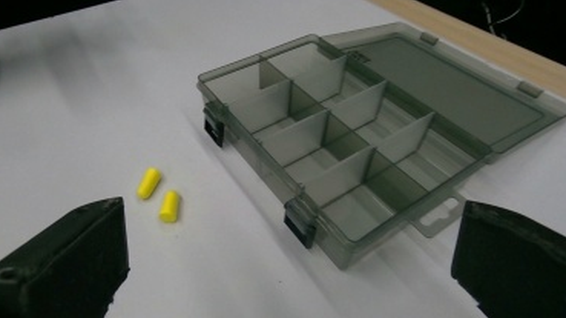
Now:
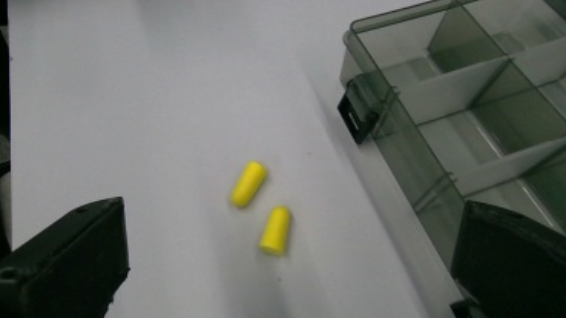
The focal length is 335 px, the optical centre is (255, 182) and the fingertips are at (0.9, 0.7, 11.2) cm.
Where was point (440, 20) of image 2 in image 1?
[258, 70]
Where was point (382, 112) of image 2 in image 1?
[224, 121]
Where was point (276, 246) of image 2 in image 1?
[169, 212]
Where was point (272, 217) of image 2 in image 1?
[165, 196]
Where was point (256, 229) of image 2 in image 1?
[157, 209]
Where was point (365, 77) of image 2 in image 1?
[211, 104]
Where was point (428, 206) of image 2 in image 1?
[267, 174]
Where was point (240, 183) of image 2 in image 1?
[142, 182]
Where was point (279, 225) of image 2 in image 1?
[171, 200]
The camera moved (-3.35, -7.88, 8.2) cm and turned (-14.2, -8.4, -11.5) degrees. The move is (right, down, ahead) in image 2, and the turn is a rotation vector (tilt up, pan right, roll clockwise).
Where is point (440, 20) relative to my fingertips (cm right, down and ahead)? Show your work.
In image 1: (258, 70)
Lens distortion: small
Corrected for the turn = (258, 70) rotated by (14.2, 8.4, 11.5) degrees = (346, -27)
Shift in x = 346 − 440 = -94 px
Pixels from centre = 346 − 255 = 91 px
Depth = (focal length × move right − pixels from centre × move ahead) ÷ shift = (335 × (-3.35) − 91 × 8.2) ÷ (-94) = (-1122.25 − 746.2) ÷ (-94) = -1868.45 ÷ (-94) = 19.9 cm
Right of the camera = (x − centre x) × depth ÷ focal length = (440 − 255) × 19.9 ÷ 335 = 11.0 cm
Down from the camera = (y − centre y) × depth ÷ focal length = (20 − 182) × 19.9 ÷ 335 = -9.6 cm
Offset = (right, down, depth) − fingertips = (11.0, -9.6, 19.9) − (0.9, 0.7, 11.2) = (10.1, -10.3, 8.7) cm
Between the fingers? no
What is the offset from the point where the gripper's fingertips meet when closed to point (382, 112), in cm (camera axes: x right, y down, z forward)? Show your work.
In image 1: (224, 121)
Lens distortion: small
Corrected for the turn = (224, 121) rotated by (14.2, 8.4, 11.5) degrees = (295, 29)
Shift in x = 295 − 382 = -87 px
Pixels from centre = 295 − 255 = 40 px
Depth = (focal length × move right − pixels from centre × move ahead) ÷ shift = (335 × (-3.35) − 40 × 8.2) ÷ (-87) = (-1122.25 − 328) ÷ (-87) = -1450.25 ÷ (-87) = 16.7 cm
Right of the camera = (x − centre x) × depth ÷ focal length = (382 − 255) × 16.7 ÷ 335 = 6.3 cm
Down from the camera = (y − centre y) × depth ÷ focal length = (112 − 182) × 16.7 ÷ 335 = -3.5 cm
Offset = (right, down, depth) − fingertips = (6.3, -3.5, 16.7) − (0.9, 0.7, 11.2) = (5.4, -4.2, 5.5) cm
Between the fingers? no
